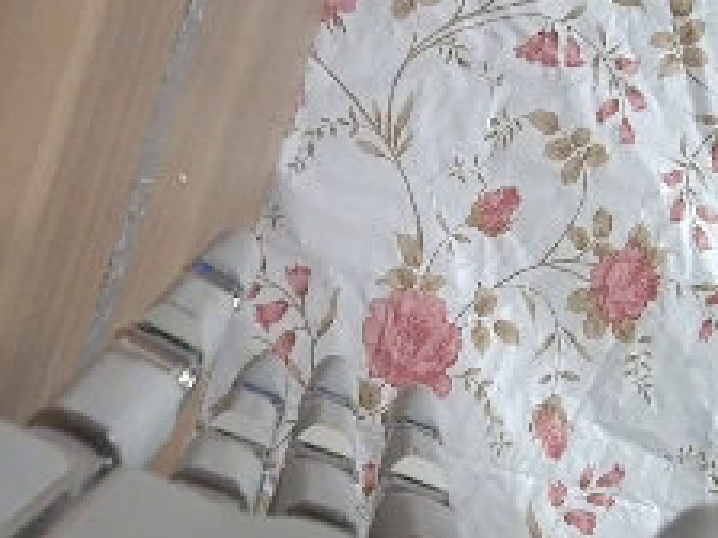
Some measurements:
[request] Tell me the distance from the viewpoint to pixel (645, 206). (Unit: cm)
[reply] 57.6 centimeters
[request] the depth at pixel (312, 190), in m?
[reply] 0.563 meters
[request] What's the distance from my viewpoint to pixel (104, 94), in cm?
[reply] 24.1 centimeters
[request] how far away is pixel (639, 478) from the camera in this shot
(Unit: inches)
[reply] 21.8 inches
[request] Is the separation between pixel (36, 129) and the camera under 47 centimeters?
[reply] yes
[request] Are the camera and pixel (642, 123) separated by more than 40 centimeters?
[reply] yes
